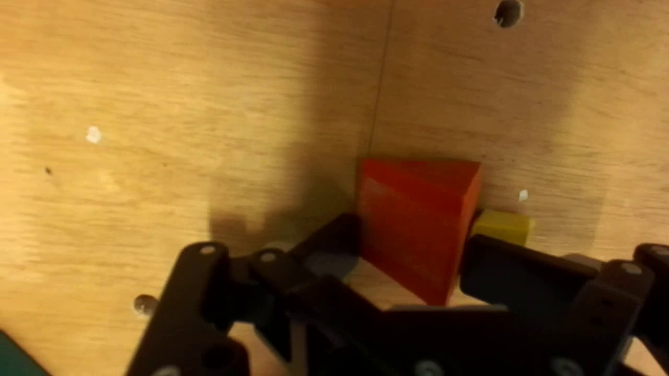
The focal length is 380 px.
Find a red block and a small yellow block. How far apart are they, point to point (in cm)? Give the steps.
Red block: pixel (416, 194), depth: about 12.5 cm
Small yellow block: pixel (505, 226), depth: about 14.0 cm
Difference in the image plane: about 3.7 cm
Depth difference = 14.0 - 12.5 = 1.5 cm
Distance = sqrt(difference in the image plane^2 + depth difference^2) = sqrt(3.7^2 + 1.5^2) = 4.0 cm
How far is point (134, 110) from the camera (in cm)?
13.2
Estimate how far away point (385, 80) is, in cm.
13.7
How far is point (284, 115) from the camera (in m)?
0.137
